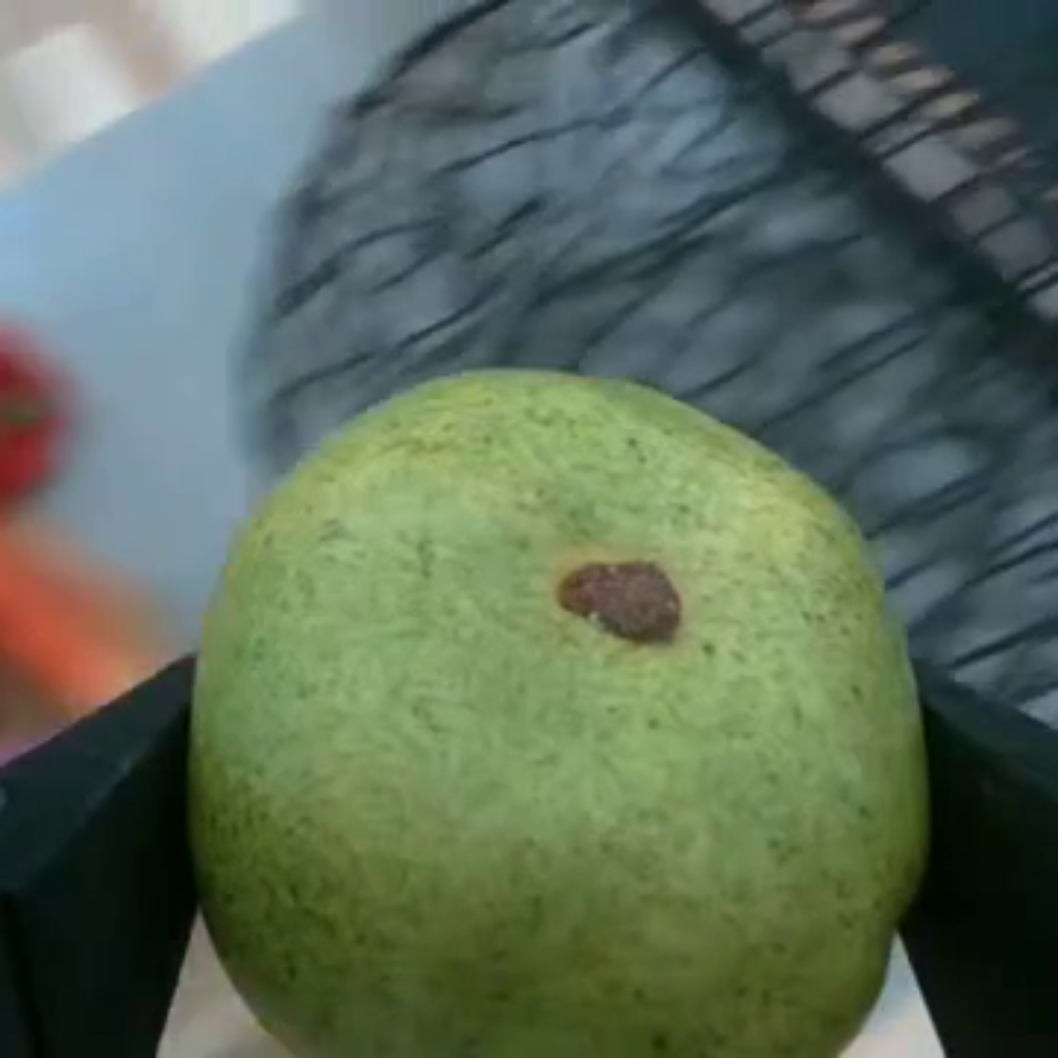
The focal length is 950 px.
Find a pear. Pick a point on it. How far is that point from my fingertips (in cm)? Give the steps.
Where the fingertips would meet: at (508, 695), depth ≈ 10.9 cm
Pear: at (621, 598), depth ≈ 8.3 cm
Ahead = object depth − fingertip depth = 8.3 − 10.9 = -2.6 cm
Right of the fingertips ≈ 0.8 cm
Down from the fingertips ≈ -1.3 cm
Total distance = √(ahead² + right² + down²) = √((-2.6)² + 0.8² + (-1.3)²) = 3.0 cm
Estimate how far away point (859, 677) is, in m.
0.084
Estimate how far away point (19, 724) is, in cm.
34.0
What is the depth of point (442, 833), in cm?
7.6
